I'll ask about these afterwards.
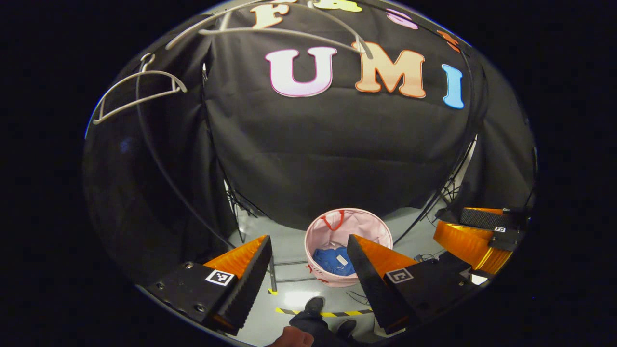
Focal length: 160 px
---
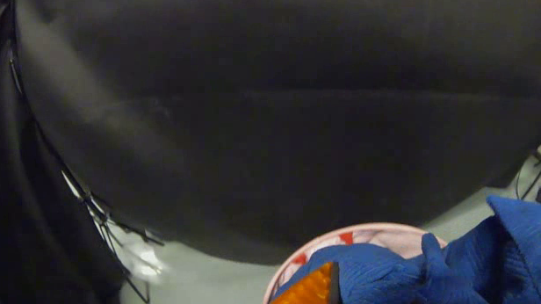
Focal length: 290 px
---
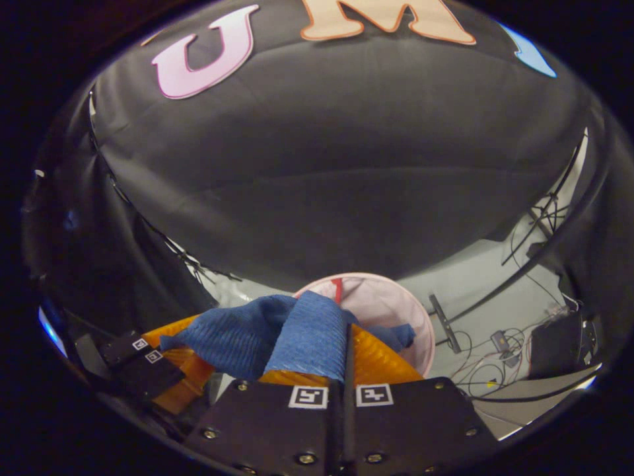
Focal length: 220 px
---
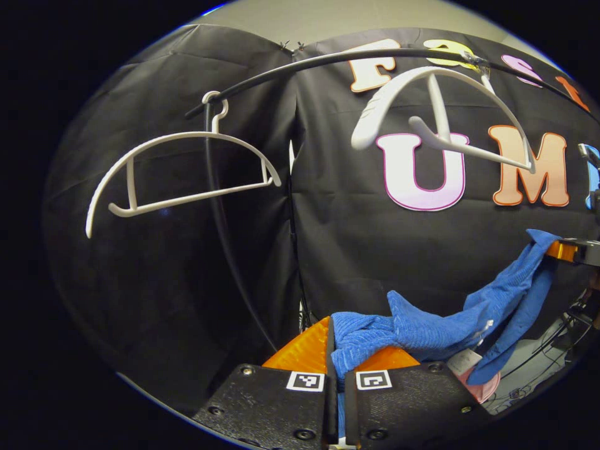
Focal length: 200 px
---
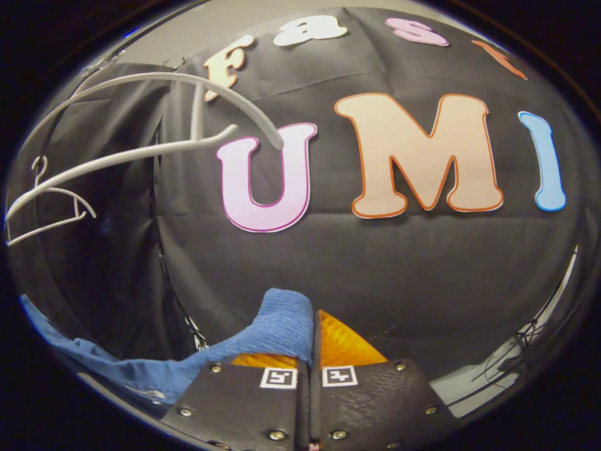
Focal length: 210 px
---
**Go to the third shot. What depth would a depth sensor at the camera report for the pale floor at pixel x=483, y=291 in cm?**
74.6 cm

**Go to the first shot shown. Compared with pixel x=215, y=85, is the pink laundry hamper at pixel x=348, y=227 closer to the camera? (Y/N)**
N

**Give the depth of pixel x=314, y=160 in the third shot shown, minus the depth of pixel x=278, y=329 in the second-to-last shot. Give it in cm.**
-35.8 cm

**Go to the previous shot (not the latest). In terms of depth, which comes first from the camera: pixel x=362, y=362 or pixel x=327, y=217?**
pixel x=362, y=362

